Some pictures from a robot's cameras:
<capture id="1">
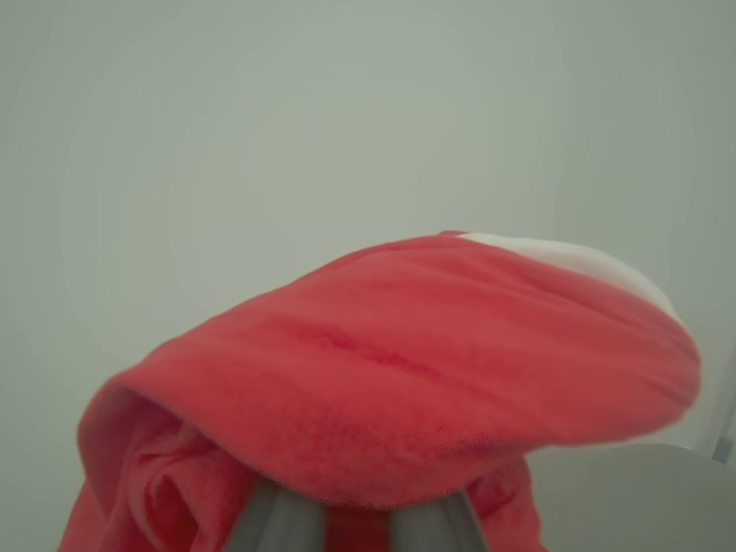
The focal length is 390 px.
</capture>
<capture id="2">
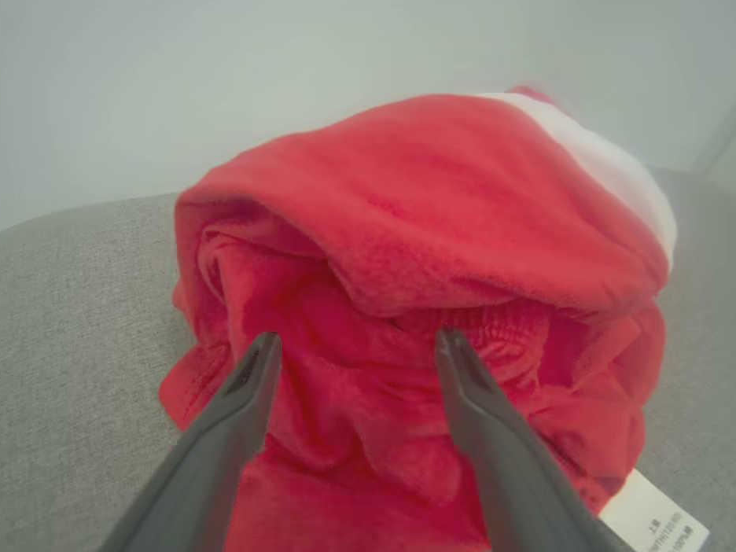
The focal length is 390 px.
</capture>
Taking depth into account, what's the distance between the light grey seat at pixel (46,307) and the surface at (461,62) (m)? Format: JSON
{"value_m": 0.555}
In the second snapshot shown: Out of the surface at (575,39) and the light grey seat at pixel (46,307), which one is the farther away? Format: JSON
{"value": "surface at (575,39)"}
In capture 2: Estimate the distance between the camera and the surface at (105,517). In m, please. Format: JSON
{"value_m": 0.106}
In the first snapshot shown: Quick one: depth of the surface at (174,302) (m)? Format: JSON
{"value_m": 0.502}
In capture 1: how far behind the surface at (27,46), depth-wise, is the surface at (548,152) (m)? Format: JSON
{"value_m": 0.210}
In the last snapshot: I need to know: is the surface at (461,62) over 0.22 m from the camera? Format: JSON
{"value": true}
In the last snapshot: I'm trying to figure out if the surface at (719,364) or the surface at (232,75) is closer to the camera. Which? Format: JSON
{"value": "surface at (719,364)"}
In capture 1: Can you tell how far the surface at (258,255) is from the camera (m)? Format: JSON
{"value_m": 0.525}
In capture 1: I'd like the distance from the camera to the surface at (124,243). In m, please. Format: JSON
{"value_m": 0.470}
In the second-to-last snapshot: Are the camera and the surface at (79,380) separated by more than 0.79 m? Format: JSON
{"value": false}
